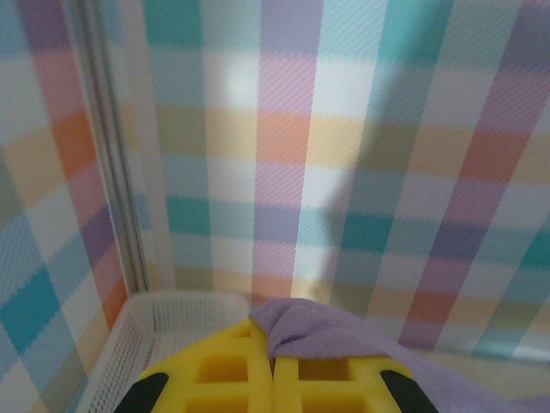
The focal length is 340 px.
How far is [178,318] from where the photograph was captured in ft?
2.491

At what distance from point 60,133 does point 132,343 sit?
17.60 inches

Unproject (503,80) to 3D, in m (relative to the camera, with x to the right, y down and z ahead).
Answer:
(0.343, -0.187, 0.491)

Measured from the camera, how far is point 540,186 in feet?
1.857

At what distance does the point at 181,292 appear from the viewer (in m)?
0.749

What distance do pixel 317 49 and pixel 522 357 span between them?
0.817m

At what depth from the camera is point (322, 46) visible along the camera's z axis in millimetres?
494

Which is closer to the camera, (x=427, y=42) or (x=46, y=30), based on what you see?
(x=46, y=30)

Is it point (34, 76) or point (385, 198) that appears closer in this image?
point (34, 76)

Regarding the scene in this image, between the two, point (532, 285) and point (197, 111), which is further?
point (532, 285)

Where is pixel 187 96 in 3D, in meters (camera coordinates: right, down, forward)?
(-0.134, -0.181, 0.550)

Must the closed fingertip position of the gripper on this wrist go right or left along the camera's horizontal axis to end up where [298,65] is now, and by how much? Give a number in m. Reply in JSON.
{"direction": "right", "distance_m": 0.042}

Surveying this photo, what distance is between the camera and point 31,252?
1.453ft

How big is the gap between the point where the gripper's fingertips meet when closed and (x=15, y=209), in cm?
44.7

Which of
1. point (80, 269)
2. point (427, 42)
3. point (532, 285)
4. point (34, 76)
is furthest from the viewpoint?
point (532, 285)

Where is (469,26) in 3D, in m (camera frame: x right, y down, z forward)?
(0.276, -0.251, 0.462)

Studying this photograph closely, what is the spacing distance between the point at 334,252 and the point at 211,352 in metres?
0.626

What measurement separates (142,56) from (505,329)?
902 mm

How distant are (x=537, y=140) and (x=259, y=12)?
474mm

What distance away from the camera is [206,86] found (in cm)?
53.8

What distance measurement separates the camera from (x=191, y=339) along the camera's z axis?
76.0 centimetres

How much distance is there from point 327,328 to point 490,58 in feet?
1.823

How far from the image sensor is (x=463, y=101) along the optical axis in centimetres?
51.2

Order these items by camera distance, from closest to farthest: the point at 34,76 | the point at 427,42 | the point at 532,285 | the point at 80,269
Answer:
the point at 34,76, the point at 427,42, the point at 80,269, the point at 532,285

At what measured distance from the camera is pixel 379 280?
702mm

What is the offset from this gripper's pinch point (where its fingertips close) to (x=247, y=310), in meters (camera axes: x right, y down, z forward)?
(-0.050, 0.182, 0.624)

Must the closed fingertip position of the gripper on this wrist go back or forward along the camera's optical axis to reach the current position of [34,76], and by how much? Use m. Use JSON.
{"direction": "forward", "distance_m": 0.328}
